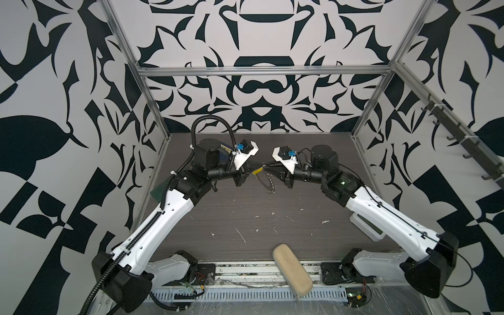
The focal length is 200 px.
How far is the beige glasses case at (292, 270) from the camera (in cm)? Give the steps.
Opposite edges: (283, 275), (301, 264)
True size ≈ 7.6 cm
Apparent size = sqrt((301 - 283)^2 + (275 - 264)^2) = 21 px
Depth = focal length * true size / apparent size = 200 * 7.6 / 21 = 72.4 cm
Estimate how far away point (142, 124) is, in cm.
102.6
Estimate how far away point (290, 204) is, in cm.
93.8
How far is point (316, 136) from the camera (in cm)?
126.6
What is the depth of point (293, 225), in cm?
88.2
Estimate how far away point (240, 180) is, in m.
0.590
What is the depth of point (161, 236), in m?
0.453
